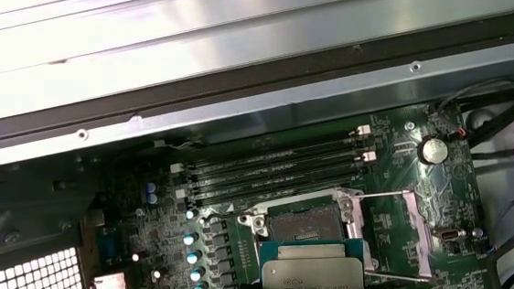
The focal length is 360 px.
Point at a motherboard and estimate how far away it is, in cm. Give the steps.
Position in the image: (382, 177)
Edge pixels: (102, 269), (483, 216)
Apparent size = sqrt((483 - 102)^2 + (269 - 216)^2) = 385 px
Physical size: about 30.1 cm
Distance from the camera = focal length * physical size / apparent size = 360 * 30.1 / 385 = 28.1 cm
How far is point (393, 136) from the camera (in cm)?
29.2
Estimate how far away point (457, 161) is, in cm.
29.1
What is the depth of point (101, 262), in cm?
27.9
